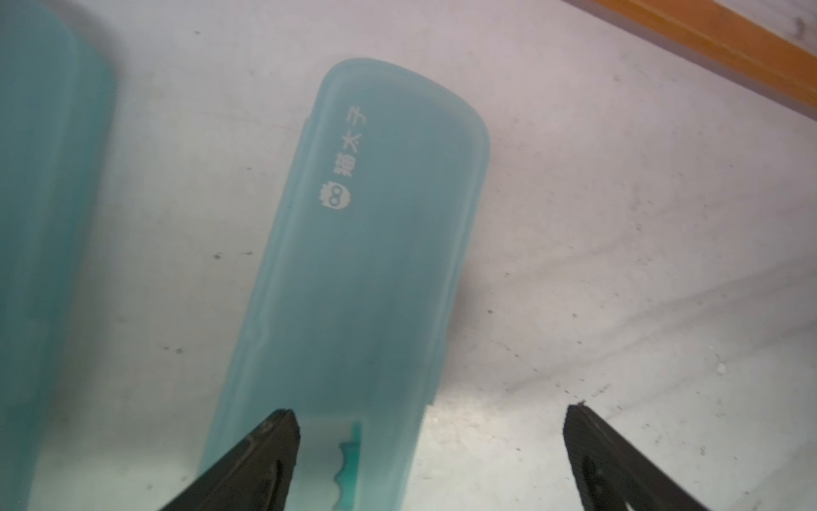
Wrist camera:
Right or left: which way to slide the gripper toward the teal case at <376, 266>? Left.
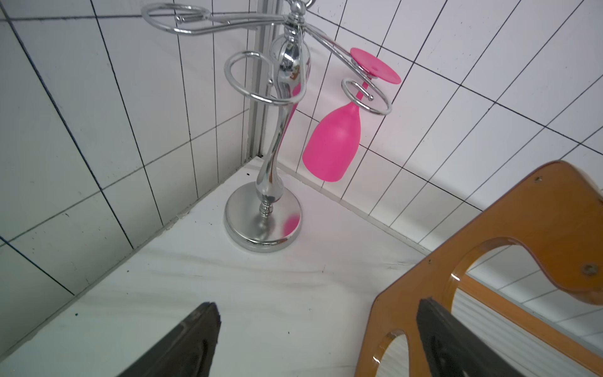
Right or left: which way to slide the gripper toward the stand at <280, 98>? Left.
